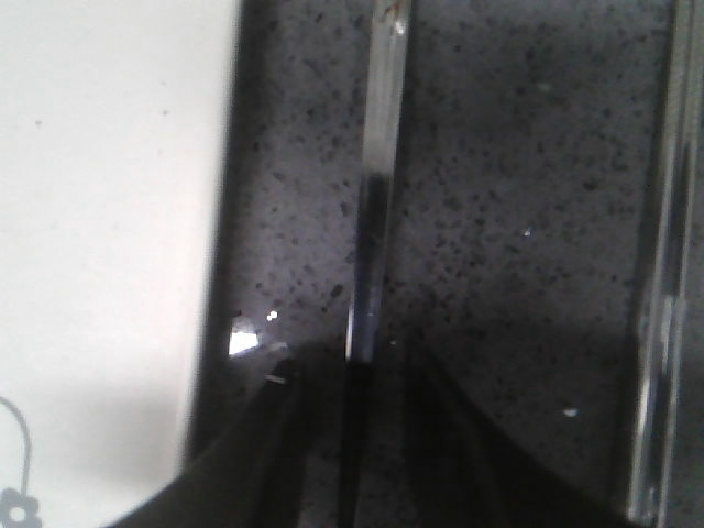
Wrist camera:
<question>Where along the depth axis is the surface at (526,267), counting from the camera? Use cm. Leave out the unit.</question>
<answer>12.7</answer>
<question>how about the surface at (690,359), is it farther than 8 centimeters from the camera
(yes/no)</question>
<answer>yes</answer>
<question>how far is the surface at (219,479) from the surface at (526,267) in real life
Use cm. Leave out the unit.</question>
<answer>8.4</answer>
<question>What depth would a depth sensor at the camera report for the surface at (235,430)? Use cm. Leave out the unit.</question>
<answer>8.5</answer>
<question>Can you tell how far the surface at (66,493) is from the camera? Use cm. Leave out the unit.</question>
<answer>12.6</answer>
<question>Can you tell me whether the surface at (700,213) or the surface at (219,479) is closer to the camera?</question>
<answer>surface at (219,479)</answer>
